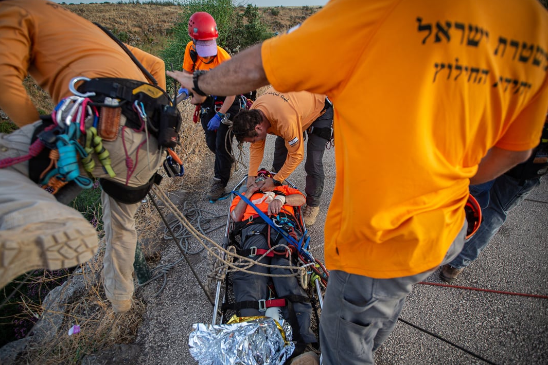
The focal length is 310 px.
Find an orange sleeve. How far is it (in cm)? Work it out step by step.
Position in the image: (7, 61)
Endpoints: (1, 5), (15, 123)
Span in pixels = sqrt((15 - 1)**2 + (123 - 5)**2) = 119 px
Actual span ~ 34.6 cm
Distance from the camera = focal length * actual span / span in pixels = 310 * 34.6 / 119 = 90.1 cm
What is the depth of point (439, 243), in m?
0.78
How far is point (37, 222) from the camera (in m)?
0.69
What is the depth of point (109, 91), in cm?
95.9
